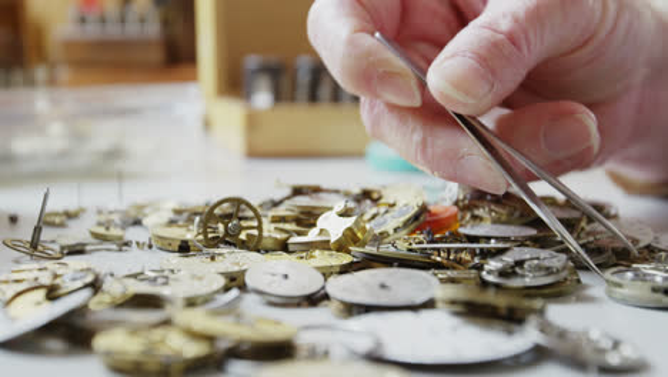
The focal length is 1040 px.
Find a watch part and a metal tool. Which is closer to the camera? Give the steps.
Watch part: at (440, 337), depth ≈ 22.3 cm
Metal tool: at (513, 174), depth ≈ 27.6 cm
Depths: 22.3 < 27.6
Answer: watch part
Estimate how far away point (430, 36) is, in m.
0.370
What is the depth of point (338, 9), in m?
0.320
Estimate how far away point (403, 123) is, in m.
0.321
